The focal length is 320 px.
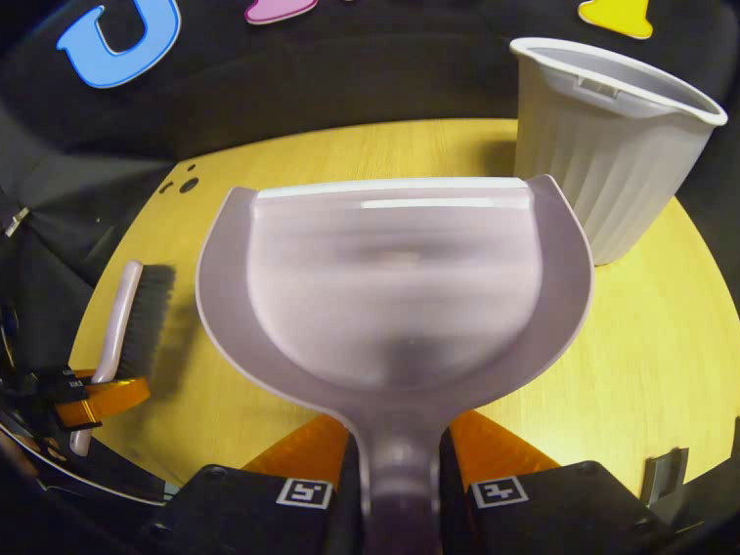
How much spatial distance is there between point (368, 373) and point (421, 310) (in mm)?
48

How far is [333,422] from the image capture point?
0.118 meters

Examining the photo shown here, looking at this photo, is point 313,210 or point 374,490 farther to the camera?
point 313,210

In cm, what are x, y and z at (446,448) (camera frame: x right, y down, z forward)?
(2.6, 7.1, 9.5)

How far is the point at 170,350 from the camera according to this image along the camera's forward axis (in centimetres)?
27.3

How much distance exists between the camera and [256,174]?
0.399 metres

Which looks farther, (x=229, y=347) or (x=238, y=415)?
(x=238, y=415)

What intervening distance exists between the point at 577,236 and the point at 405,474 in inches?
5.88

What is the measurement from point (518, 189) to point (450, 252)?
0.064 meters

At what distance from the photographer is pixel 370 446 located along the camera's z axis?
0.331 ft

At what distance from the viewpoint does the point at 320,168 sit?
372 mm

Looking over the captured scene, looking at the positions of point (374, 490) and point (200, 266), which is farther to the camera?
point (200, 266)

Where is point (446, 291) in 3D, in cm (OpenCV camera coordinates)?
(4.2, 0.9, 16.8)

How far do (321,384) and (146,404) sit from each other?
25.3cm

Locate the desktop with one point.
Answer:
(646, 375)

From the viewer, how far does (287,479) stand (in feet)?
0.233

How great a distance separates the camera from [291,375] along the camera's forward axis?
0.143 m

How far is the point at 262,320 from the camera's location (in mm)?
170
